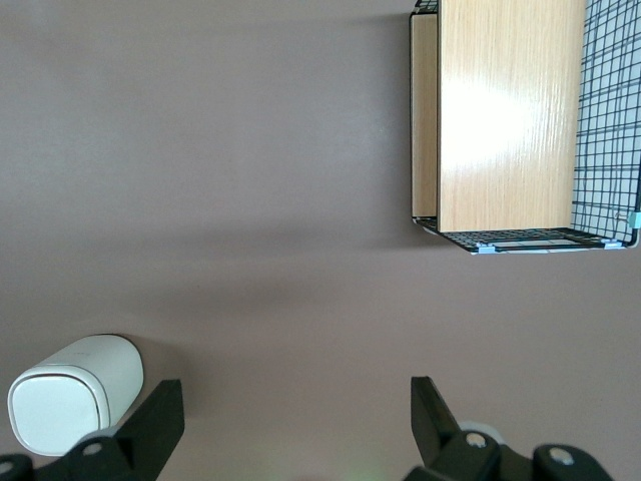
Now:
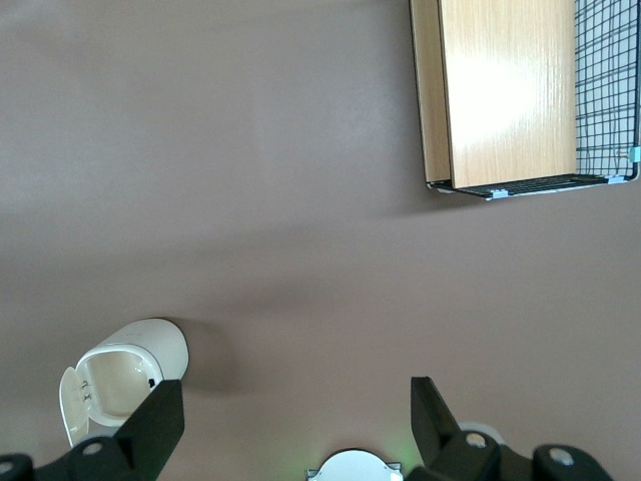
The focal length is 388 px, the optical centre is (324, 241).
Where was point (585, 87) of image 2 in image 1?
[587, 138]
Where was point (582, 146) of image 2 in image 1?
[579, 200]
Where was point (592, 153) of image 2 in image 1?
[589, 210]
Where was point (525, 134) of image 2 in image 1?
[519, 181]
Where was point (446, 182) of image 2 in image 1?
[432, 220]
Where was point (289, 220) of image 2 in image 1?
[263, 244]
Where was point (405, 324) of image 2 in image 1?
[377, 363]
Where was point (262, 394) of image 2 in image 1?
[219, 424]
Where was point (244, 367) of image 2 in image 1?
[202, 394]
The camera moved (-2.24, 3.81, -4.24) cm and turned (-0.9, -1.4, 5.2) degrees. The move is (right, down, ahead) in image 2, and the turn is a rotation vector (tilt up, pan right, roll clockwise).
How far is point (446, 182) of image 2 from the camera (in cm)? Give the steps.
In image 1: (432, 220)
Lens distortion: small
Corrected for the turn = (432, 220) rotated by (0.9, 1.4, -5.2) degrees = (440, 203)
Disparity in y = 203 − 182 = 21 px
Pixels from centre = 203 − 241 = -38 px
Depth = (focal length × move down − pixels from centre × move ahead) ÷ disparity = (388 × 3.81 − (-38) × (-4.24)) ÷ 21 = (1478.28 − 161.12) ÷ 21 = 1317.16 ÷ 21 = 62.7 cm
